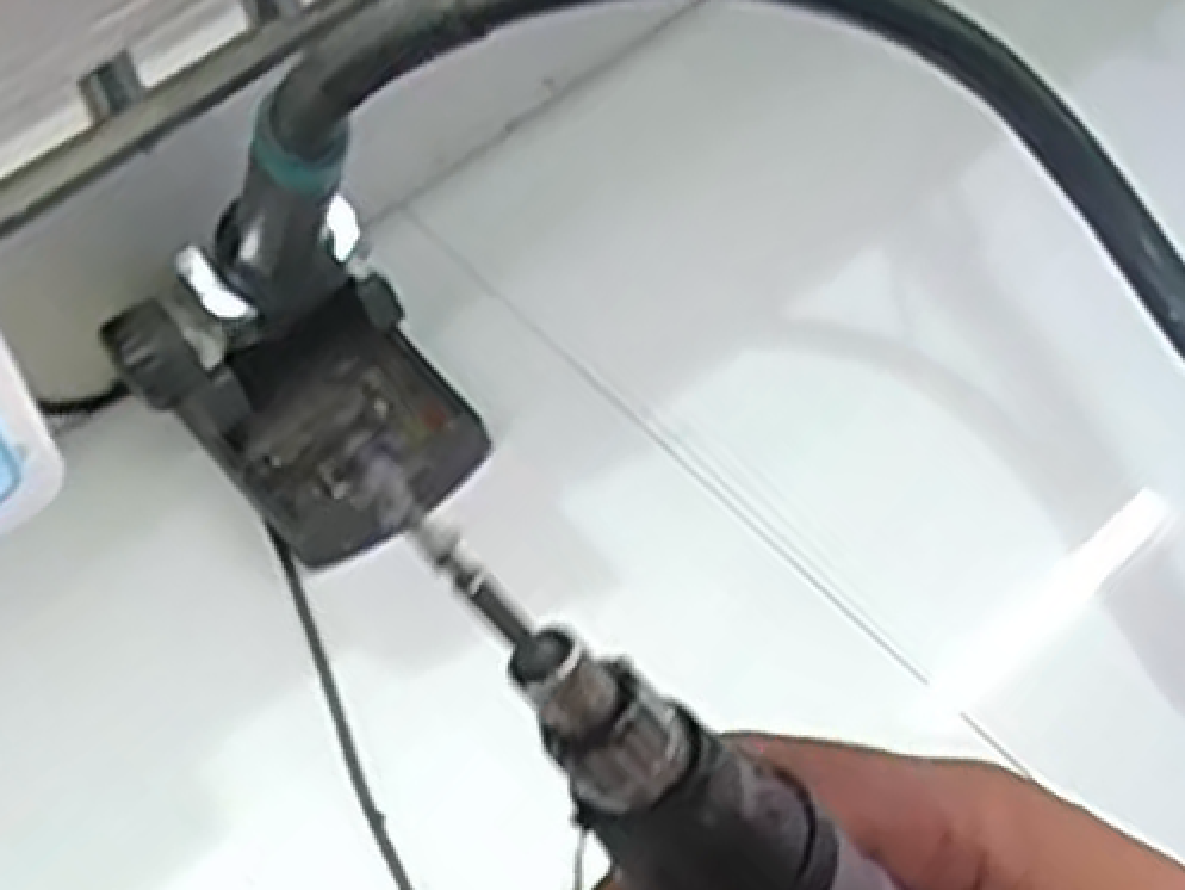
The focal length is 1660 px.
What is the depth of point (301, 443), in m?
0.64
